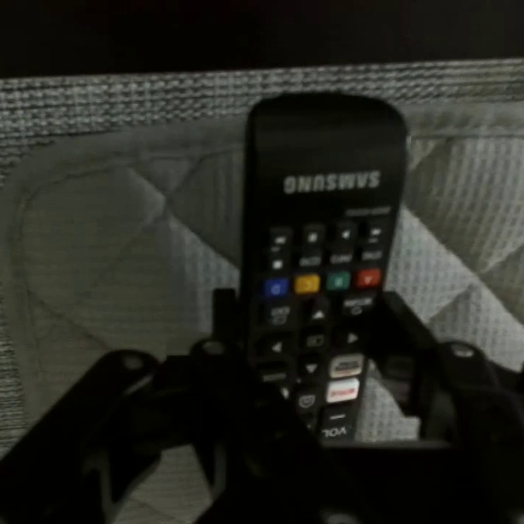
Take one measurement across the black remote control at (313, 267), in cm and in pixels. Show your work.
Real span ≈ 3.9 cm
Edges: (242, 264), (385, 270)
Span in pixels = sqrt((385 - 242)^2 + (270 - 264)^2) = 143 px
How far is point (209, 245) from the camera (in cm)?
17.7
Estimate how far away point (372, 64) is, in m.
0.16
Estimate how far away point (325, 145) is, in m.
0.13
